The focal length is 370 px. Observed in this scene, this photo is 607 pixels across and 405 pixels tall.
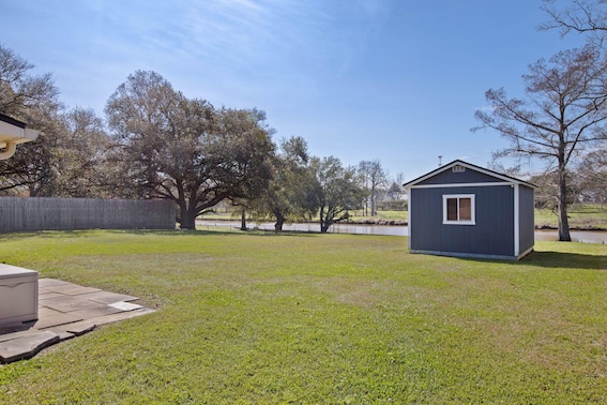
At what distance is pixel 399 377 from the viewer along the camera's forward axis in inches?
118

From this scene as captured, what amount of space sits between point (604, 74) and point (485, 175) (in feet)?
21.7

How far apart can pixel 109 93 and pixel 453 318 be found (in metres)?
23.9

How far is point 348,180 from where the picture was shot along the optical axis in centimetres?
2854

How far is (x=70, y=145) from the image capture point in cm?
2042

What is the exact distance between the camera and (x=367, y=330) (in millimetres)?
4109

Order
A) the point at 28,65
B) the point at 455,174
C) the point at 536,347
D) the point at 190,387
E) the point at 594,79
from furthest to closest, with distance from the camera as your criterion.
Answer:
the point at 28,65
the point at 594,79
the point at 455,174
the point at 536,347
the point at 190,387

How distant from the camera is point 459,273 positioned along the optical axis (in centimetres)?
810

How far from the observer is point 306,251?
39.6 ft

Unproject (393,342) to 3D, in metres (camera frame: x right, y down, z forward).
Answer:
(0.90, 1.40, 3.76)

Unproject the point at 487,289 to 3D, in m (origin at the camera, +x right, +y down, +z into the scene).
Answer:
(3.14, 1.49, 6.45)

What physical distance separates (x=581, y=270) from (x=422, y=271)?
384 cm

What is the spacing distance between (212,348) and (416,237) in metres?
9.78

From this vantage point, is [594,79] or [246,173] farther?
[246,173]

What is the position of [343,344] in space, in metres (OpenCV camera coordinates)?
(0.39, 1.40, 3.67)

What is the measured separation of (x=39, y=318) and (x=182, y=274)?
3090 millimetres

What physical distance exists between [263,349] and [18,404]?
1.85m

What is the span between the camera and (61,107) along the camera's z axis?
71.3 ft

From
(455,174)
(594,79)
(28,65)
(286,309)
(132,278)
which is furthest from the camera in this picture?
(28,65)

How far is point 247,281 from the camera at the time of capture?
675cm

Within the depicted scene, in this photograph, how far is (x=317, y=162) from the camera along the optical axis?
28720 mm

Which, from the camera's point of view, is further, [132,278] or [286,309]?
[132,278]
